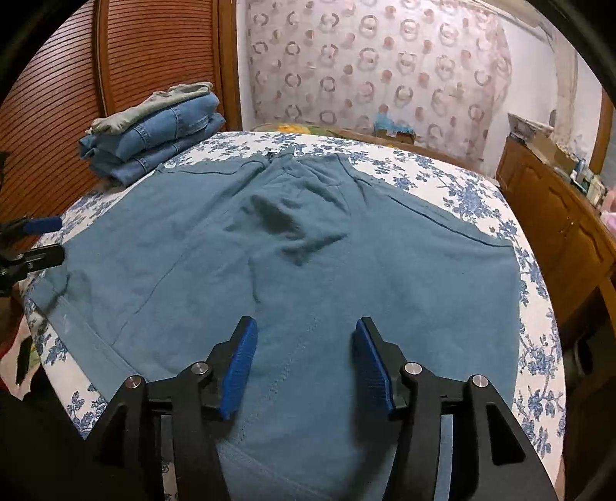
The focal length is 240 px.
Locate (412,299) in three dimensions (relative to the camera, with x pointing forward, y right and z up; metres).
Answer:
(0.148, 0.072, -0.020)

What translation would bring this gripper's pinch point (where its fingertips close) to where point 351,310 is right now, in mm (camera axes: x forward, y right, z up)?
(17, 29, 11)

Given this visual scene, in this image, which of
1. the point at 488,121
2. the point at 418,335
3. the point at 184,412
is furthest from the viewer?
the point at 488,121

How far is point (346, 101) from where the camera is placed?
5.526 feet

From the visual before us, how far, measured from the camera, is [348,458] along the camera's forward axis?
0.283 ft

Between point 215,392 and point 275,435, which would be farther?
point 275,435

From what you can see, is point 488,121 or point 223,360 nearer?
point 223,360

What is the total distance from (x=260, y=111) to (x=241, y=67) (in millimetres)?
511

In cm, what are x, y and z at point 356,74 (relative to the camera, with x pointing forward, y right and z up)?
(148.5, 43.9, 155.0)

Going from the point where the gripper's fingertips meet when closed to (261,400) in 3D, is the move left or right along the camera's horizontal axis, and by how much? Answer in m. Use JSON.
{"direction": "left", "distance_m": 0.021}

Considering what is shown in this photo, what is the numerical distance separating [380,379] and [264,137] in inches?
16.62

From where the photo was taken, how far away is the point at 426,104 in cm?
145.2

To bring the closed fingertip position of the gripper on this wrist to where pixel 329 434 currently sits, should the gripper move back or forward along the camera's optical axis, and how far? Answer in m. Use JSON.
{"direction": "back", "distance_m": 0.033}

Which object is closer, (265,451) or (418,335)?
(265,451)

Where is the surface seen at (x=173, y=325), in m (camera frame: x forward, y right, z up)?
(0.135, -0.079, -0.035)

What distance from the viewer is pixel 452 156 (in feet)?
5.34

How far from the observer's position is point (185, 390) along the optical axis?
65 mm

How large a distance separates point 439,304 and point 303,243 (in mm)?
105

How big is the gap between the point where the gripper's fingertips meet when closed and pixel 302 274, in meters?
0.05

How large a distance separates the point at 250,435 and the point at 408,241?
17.6cm

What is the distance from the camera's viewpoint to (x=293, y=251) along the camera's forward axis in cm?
17.6

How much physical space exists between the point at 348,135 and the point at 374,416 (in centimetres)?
154.0

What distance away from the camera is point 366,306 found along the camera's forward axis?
14.8 cm

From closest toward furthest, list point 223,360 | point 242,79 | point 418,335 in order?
point 223,360, point 418,335, point 242,79

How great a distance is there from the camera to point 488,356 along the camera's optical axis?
114mm

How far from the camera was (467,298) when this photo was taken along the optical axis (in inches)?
5.82

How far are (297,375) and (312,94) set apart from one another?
7.310 ft
